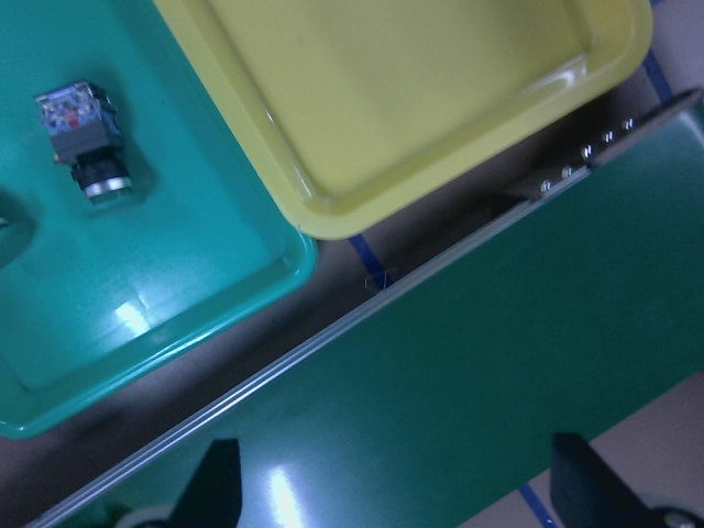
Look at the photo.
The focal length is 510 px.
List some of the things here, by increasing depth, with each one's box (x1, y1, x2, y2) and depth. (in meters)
- yellow plastic tray: [156, 0, 652, 239], 0.336 m
- teal plastic tray: [0, 0, 316, 438], 0.346 m

